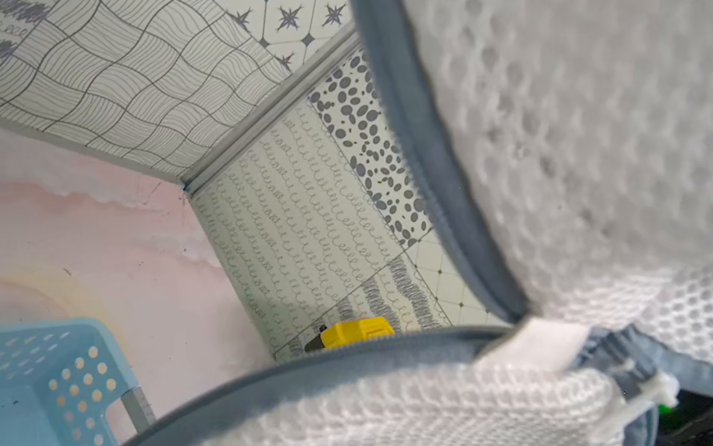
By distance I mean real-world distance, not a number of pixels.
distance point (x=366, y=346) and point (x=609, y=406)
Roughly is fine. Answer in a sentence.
Taking depth into account, point (x=366, y=346) and point (x=609, y=406) are 6 centimetres apart.
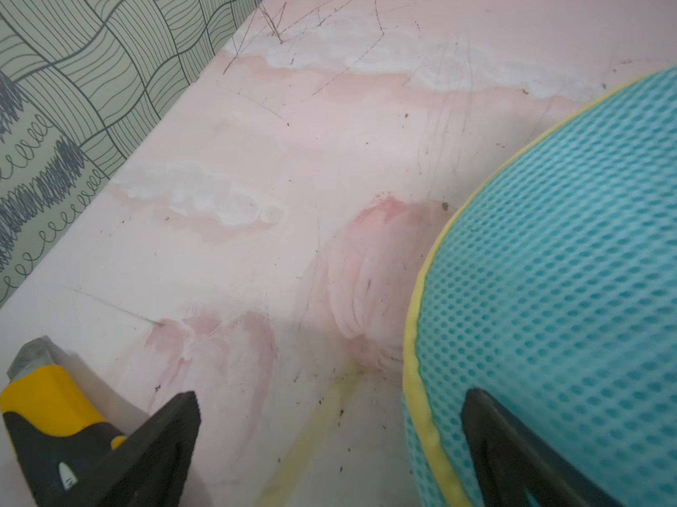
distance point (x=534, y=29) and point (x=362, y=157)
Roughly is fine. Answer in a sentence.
Taking depth into account, point (x=534, y=29) and point (x=362, y=157) are 21 centimetres apart.
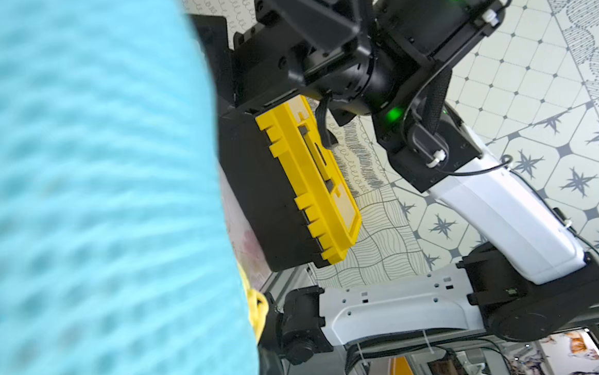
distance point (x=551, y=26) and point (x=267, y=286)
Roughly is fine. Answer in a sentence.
Taking depth into account, point (x=551, y=26) and point (x=267, y=286) are 64 centimetres apart.
